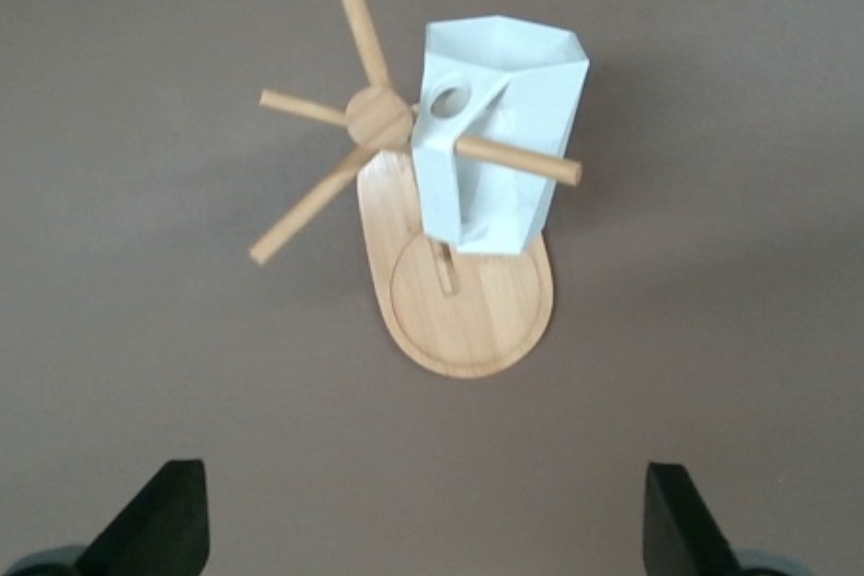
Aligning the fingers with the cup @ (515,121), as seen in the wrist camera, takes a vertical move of 4 in up.
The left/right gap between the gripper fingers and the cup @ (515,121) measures 1 in right.
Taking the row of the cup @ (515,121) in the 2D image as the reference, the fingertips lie below it.
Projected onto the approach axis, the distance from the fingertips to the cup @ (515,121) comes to 7 in.
